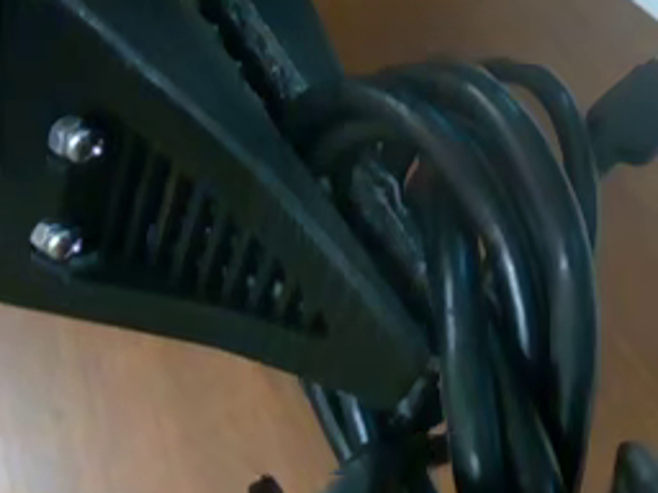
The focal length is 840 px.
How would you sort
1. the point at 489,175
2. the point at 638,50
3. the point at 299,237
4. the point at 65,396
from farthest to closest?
1. the point at 638,50
2. the point at 65,396
3. the point at 299,237
4. the point at 489,175

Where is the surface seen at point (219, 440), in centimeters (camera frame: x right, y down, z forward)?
(-5.5, 10.4, 47.7)

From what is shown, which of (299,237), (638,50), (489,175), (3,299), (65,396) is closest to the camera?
(489,175)

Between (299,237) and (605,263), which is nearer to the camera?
(299,237)

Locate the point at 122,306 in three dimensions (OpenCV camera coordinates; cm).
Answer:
(-3.3, 1.0, 14.9)

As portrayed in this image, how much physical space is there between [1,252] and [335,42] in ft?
1.980

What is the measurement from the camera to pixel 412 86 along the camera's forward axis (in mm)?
122

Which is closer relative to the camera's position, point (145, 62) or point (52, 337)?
point (145, 62)

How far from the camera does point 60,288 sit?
0.151m

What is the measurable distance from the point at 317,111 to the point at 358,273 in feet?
0.086

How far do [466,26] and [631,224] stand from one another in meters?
0.270

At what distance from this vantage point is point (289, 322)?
0.137 m

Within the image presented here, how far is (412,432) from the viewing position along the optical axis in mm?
131

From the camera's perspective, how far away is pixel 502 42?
69.7 cm

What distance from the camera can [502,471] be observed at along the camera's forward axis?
9.1 cm

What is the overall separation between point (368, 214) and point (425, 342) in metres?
0.022

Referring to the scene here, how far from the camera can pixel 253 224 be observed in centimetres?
13.0

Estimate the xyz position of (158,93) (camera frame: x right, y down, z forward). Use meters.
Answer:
(-0.023, -0.022, 0.124)

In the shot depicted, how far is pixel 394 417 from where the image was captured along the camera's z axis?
0.439 ft

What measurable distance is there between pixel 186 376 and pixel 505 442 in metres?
0.430

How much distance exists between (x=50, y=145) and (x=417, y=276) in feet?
0.193

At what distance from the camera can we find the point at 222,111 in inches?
4.97

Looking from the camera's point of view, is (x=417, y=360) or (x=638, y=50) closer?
(x=417, y=360)
